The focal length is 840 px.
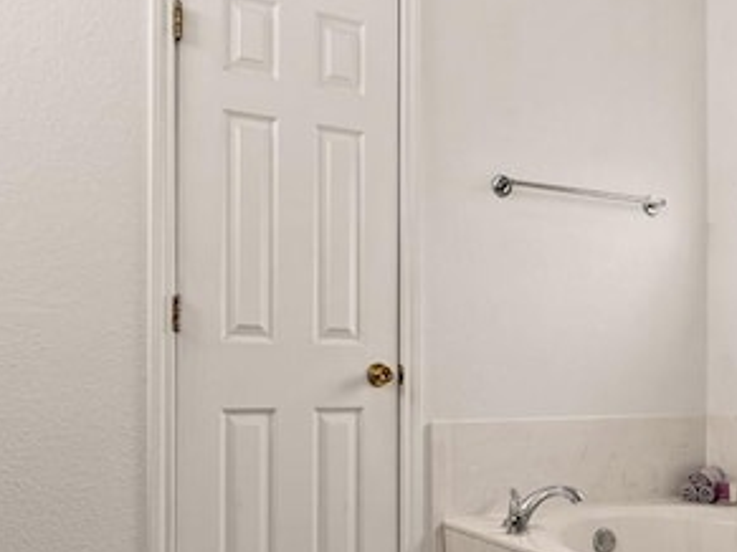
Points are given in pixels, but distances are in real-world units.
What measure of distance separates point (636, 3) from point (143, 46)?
158cm

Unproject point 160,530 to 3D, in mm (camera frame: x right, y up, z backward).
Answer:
(-493, -616, -2051)

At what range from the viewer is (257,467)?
2181 millimetres

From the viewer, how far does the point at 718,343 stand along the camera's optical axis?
108 inches

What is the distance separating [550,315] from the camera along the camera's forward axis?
2.56 m

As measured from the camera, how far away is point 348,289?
232 cm

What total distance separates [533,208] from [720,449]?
1.03m

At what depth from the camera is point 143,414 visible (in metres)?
2.08

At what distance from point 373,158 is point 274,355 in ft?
2.00

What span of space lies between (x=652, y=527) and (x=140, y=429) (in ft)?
4.75

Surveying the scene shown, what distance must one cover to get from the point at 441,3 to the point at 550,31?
38cm

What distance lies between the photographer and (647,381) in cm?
267

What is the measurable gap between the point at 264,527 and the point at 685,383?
4.86ft

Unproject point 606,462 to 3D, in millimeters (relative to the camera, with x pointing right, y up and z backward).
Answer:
(755, -589, -2550)

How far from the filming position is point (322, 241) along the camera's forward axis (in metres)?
2.31

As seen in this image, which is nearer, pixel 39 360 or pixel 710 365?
pixel 39 360

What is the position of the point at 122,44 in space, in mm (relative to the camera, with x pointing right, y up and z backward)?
(-564, 534, -2174)

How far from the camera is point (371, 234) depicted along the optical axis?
2357mm

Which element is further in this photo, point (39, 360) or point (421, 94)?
point (421, 94)

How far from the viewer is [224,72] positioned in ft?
7.43

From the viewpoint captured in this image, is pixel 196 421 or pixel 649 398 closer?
pixel 196 421
